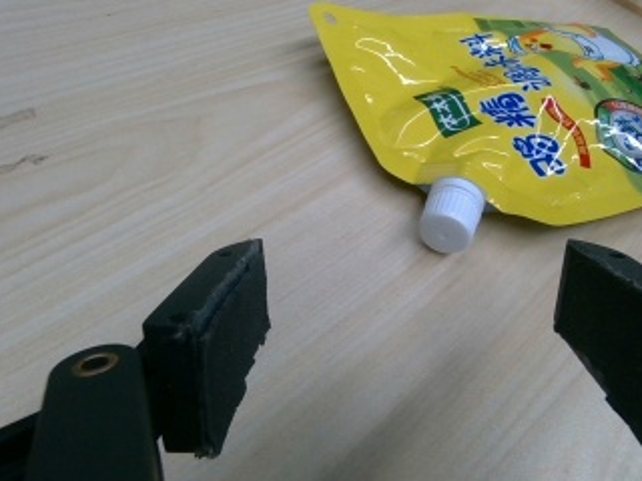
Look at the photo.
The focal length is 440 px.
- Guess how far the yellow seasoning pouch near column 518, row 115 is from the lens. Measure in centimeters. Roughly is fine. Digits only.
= 20
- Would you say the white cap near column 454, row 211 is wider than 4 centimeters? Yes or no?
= no
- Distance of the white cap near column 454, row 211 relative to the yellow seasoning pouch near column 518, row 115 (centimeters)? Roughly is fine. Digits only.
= 8
